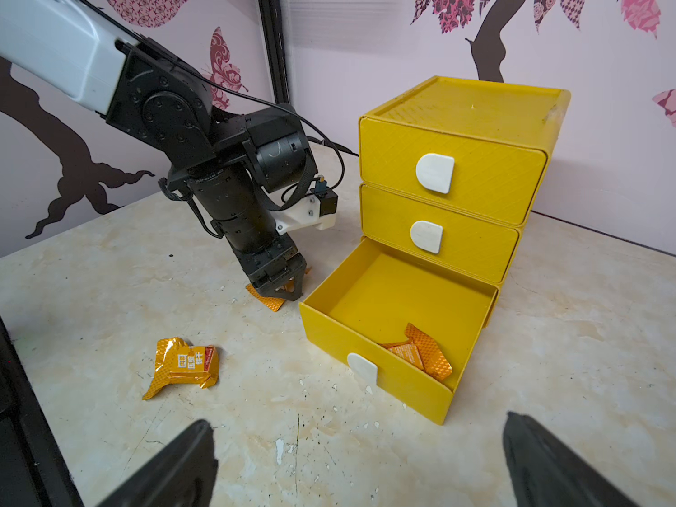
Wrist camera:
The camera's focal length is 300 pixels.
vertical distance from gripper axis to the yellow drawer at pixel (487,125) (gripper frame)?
Up 2.6 in.
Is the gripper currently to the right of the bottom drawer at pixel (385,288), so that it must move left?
No.
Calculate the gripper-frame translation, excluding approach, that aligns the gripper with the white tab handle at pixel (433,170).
Right 2.8 in, up 1.1 in.
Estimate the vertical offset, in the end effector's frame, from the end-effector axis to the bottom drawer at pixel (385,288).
Down 5.8 in.
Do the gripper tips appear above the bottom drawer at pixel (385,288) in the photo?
No.
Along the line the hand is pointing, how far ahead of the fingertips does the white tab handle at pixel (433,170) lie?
9.9 in.
